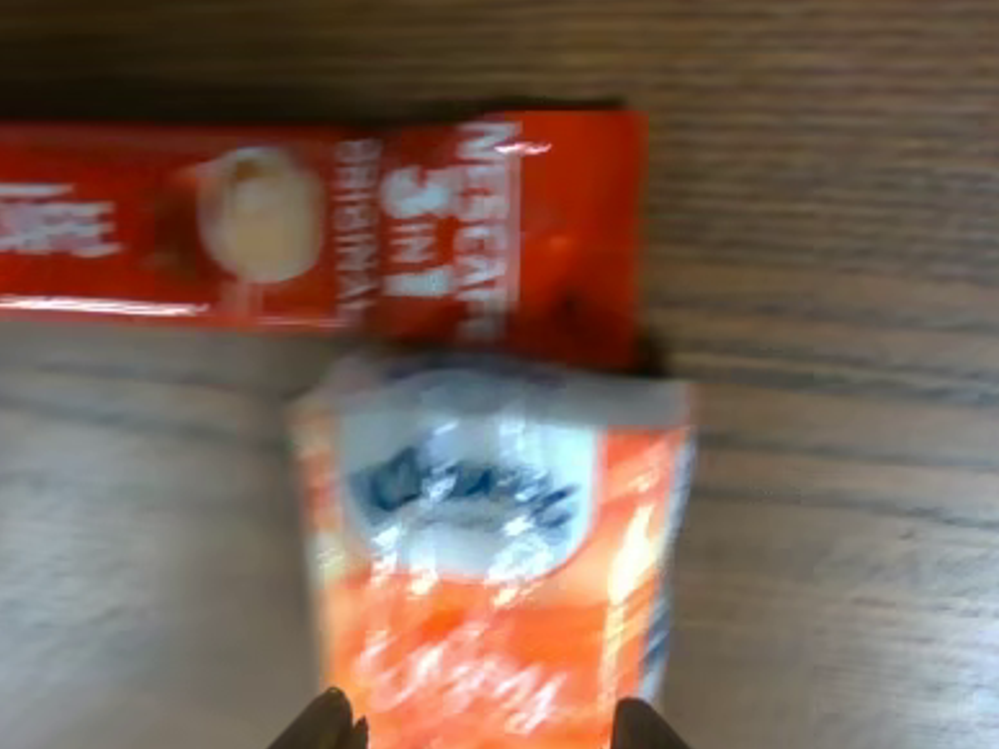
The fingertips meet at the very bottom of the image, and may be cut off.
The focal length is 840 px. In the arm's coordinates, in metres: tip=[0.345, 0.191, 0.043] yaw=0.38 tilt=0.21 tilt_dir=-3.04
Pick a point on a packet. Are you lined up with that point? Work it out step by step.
Packet: pixel (493, 464)
Spot straight below the gripper: (510, 621)
Gap right in the image ≈ -0.002 m
Gap up in the image ≈ 0.024 m
Image right, in the arm's axes = (cos(yaw), sin(yaw)) = (cos(0.38), sin(0.38)) = (0.929, 0.371)
Image up, in the arm's axes = (-sin(yaw), cos(yaw)) = (-0.371, 0.929)
Move = gap right × image right + gap up × image up = -0.002 × (0.929, 0.371) + 0.024 × (-0.371, 0.929) = (-0.011, 0.022) m
Target = tip + move = (0.345, 0.191) + (-0.011, 0.022) = (0.334, 0.213) m
Length of the move = √((-0.011)² + 0.022²) = 0.025 m
Lined up (within 0.02 m)? 0.025 ≥ 0.02, so no
